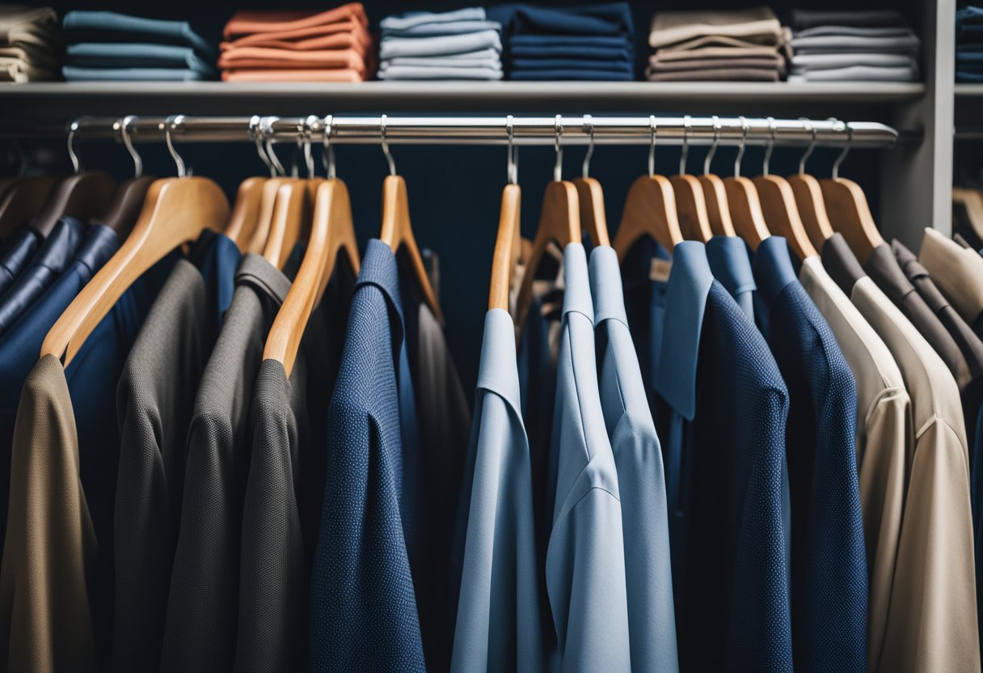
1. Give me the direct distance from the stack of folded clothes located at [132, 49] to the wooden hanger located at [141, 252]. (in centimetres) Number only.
45
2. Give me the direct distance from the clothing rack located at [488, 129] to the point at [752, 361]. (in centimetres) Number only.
48
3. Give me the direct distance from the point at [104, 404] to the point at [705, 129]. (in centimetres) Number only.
84
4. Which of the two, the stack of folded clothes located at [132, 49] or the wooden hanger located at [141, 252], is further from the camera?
stack of folded clothes
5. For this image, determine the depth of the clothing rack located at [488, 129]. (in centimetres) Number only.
117
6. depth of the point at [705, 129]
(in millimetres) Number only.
1184
